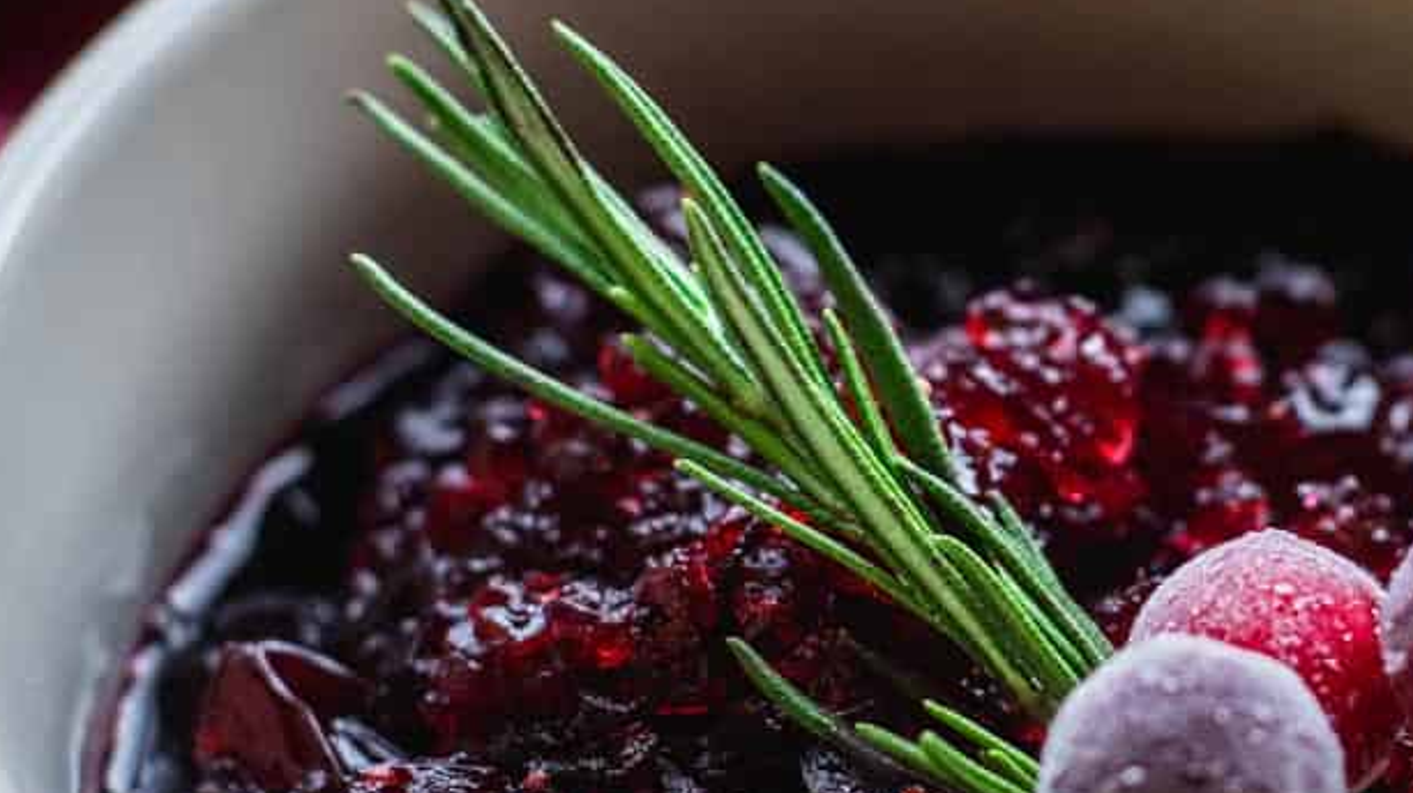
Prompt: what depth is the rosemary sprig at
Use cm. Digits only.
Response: 31.0

